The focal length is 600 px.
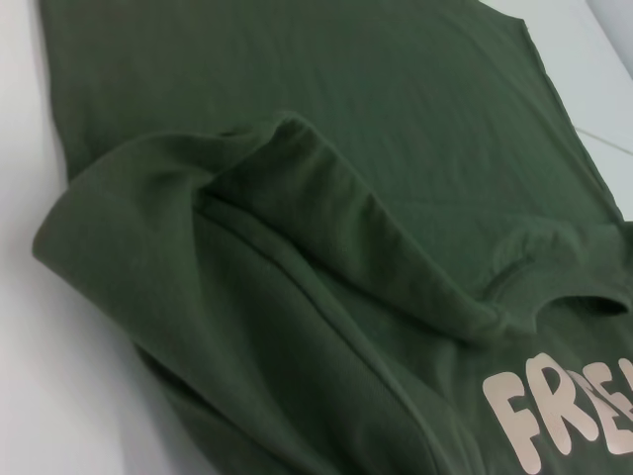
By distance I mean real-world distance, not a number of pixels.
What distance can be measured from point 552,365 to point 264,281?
0.21 metres

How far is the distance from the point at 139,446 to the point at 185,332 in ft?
0.12

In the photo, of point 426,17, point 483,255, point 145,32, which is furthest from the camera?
point 426,17

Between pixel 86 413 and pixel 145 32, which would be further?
pixel 145 32

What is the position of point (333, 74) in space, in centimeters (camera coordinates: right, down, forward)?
(1.4, -9.8, 35.7)

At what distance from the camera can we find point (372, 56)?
39.9 cm

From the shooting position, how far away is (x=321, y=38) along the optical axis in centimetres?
36.9

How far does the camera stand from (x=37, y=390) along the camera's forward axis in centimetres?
17.0

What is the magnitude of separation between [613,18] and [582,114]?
382mm

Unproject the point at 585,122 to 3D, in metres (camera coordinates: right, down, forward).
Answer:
(0.289, -0.125, 0.639)

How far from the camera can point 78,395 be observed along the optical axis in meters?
0.18

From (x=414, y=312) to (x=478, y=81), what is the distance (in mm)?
278

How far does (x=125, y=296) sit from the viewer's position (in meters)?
0.19

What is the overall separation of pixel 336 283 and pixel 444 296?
0.06 metres

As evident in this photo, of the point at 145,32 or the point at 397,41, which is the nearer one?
the point at 145,32

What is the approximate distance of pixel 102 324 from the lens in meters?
0.19

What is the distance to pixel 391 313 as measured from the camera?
11.23 inches

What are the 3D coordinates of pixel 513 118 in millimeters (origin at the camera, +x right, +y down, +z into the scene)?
(170, -103, 507)

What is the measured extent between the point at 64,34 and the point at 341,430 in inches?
7.35

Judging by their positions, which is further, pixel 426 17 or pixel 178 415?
pixel 426 17

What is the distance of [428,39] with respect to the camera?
47.3cm

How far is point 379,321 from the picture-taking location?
278 millimetres

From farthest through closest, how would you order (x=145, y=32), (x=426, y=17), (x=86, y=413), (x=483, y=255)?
(x=426, y=17) > (x=483, y=255) > (x=145, y=32) > (x=86, y=413)
